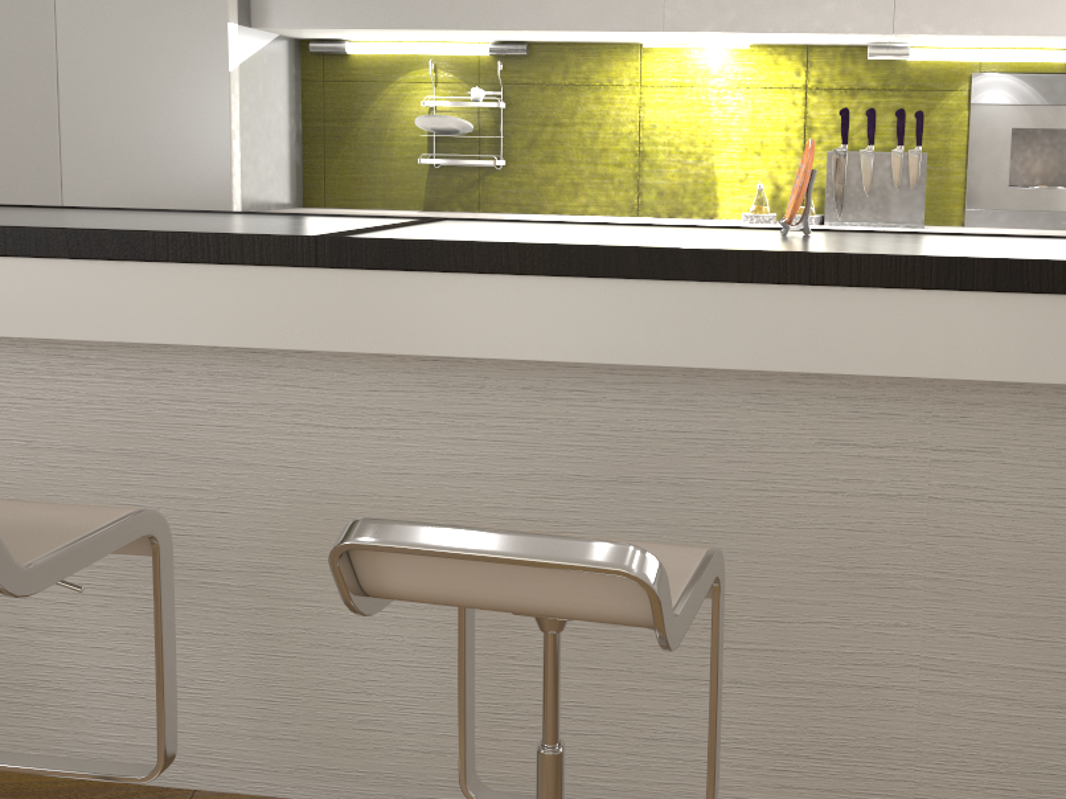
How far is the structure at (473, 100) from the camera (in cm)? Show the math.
Endpoints: (432, 60), (432, 167)
Physical size ≈ 33.7 cm
Size in pixels = 167 − 60 = 107 px
Focal length ≈ 1170 px
Depth = focal length × physical size ÷ size in pixels = 1170 × 33.7 ÷ 107 = 368.5 cm
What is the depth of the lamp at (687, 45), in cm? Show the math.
Endpoints: (642, 45), (750, 45)
Physical size ≈ 33.6 cm
Size in pixels = 750 − 642 = 108 px
Depth = focal length × physical size ÷ size in pixels = 1170 × 33.6 ÷ 108 = 364.0 cm
